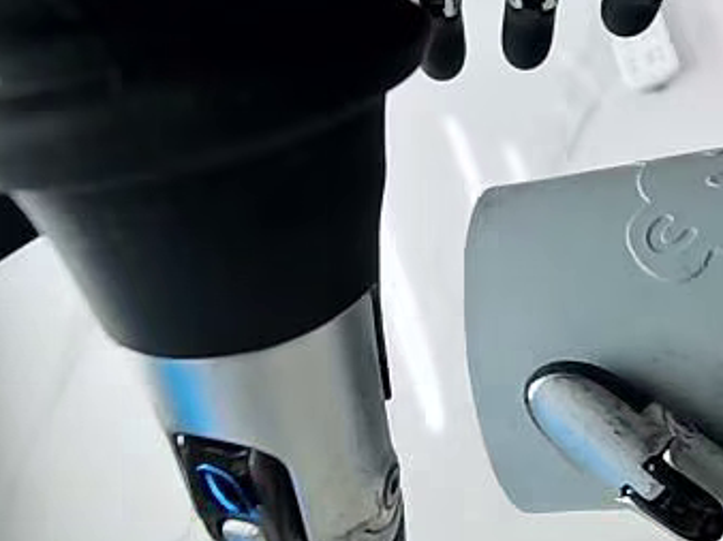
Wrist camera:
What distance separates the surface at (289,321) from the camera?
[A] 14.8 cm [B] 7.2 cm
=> [B] 7.2 cm
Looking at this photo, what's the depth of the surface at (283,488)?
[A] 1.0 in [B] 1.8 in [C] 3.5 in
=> [C] 3.5 in
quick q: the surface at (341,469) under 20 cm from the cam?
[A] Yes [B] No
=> [A] Yes
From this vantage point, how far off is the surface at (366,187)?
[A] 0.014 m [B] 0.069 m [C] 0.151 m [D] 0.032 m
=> [B] 0.069 m
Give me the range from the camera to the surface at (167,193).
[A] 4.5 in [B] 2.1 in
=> [B] 2.1 in
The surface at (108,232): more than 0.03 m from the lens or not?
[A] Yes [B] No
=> [A] Yes
